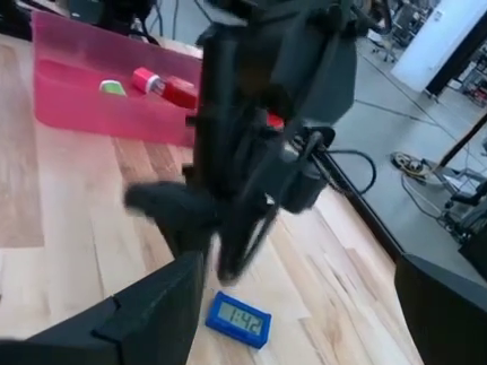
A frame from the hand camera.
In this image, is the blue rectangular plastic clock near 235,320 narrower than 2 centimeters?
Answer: nope
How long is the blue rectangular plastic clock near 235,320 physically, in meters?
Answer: My estimate is 0.062 meters.
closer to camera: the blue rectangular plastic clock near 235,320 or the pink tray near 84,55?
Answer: The blue rectangular plastic clock, it seems.
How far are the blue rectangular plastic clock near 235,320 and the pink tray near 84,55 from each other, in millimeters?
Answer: About 483 millimeters.
